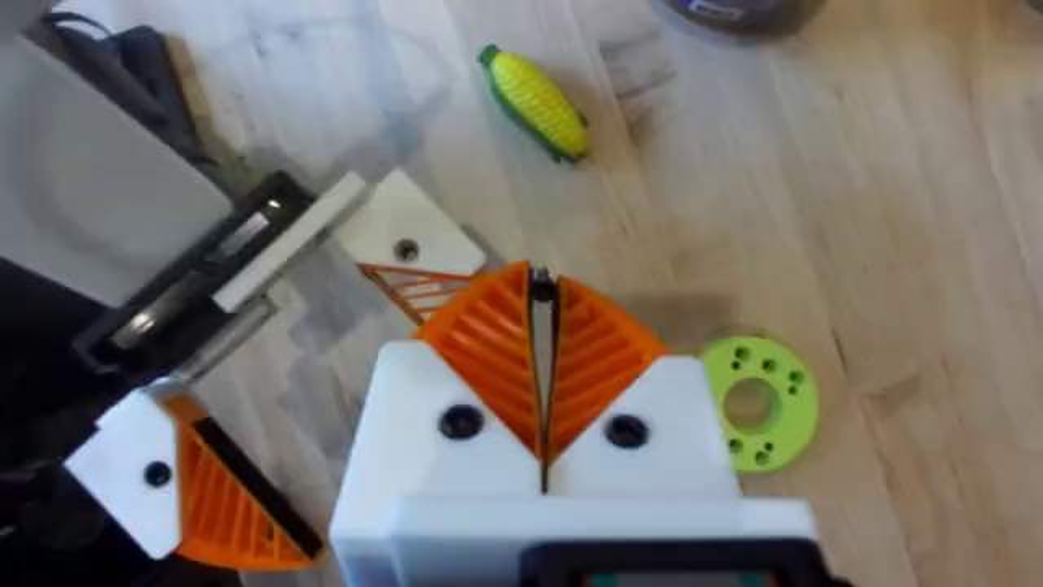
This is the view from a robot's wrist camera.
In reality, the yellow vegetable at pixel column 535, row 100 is 0.036 meters wide.
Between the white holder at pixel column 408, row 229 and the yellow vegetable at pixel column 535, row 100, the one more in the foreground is the white holder.
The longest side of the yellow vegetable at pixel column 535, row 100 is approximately 0.099 meters.
